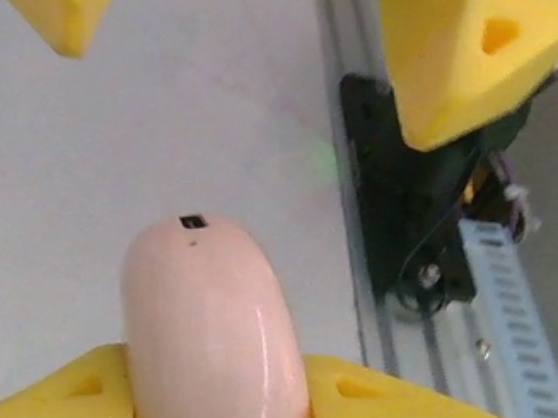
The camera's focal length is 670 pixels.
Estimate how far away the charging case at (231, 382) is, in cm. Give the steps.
Actual size ≈ 1.8 cm
Opposite edges: (135, 395), (304, 374)
Size in the image = √((304 − 135)² + (395 − 374)²) = 170 px
Depth = focal length × actual size ÷ size in the image = 670 × 1.8 ÷ 170 = 7.1 cm
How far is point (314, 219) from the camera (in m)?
0.432
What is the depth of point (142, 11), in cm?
52.7
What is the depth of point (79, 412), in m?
0.071
